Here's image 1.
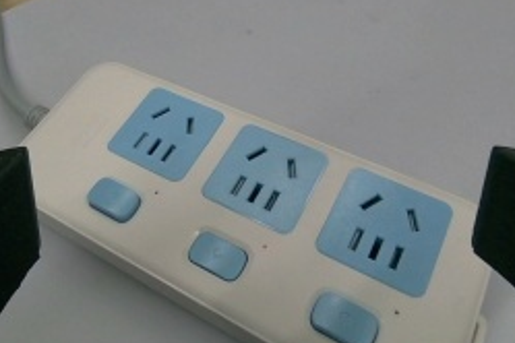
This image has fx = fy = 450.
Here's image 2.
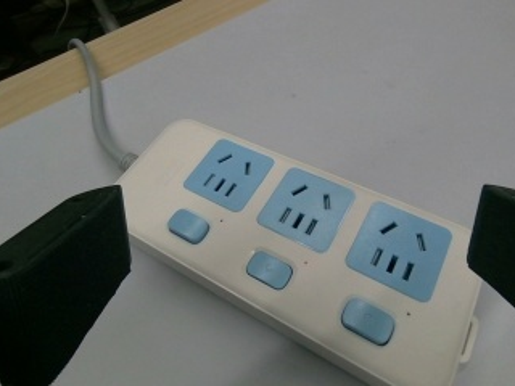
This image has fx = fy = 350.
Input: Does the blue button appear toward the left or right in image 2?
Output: right
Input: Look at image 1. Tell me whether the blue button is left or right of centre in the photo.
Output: right
